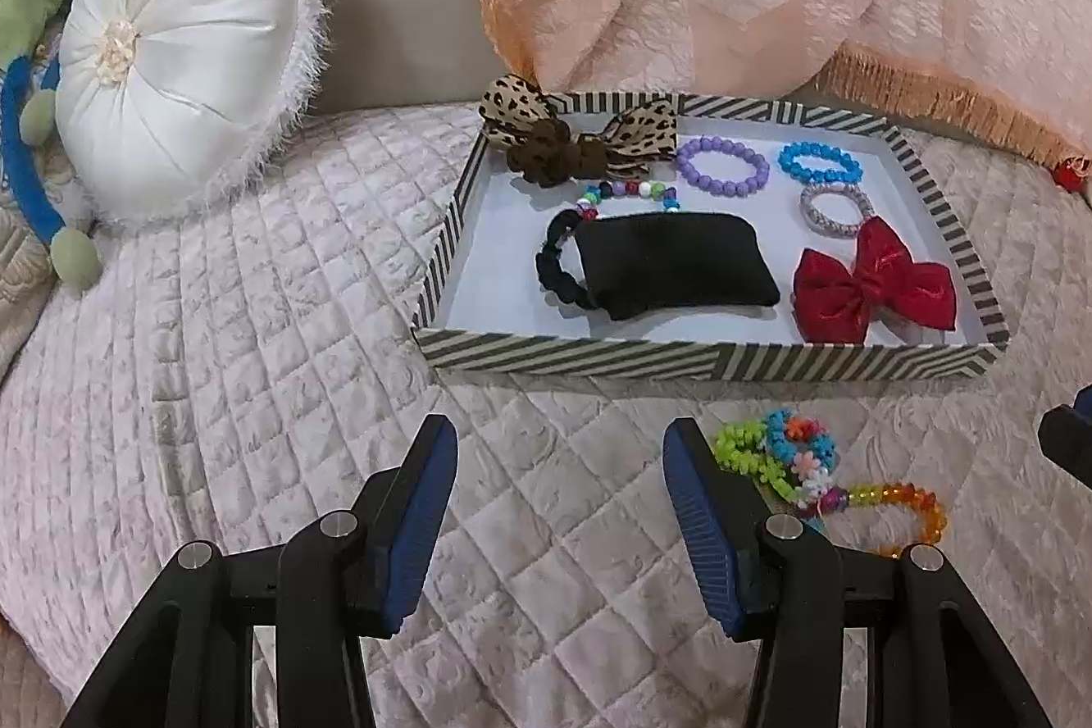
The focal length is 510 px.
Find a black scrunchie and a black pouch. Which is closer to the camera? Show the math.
Black scrunchie: at (550, 257), depth: about 28.9 cm
Black pouch: at (675, 261), depth: about 25.2 cm
Comparison: 25.2 < 28.9
Answer: black pouch
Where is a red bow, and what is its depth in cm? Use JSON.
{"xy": [876, 288], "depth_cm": 24.7}
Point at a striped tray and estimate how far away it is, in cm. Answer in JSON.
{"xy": [696, 359], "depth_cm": 22.8}
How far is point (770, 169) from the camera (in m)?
0.346
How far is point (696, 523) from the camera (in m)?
0.091
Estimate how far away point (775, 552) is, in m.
0.069
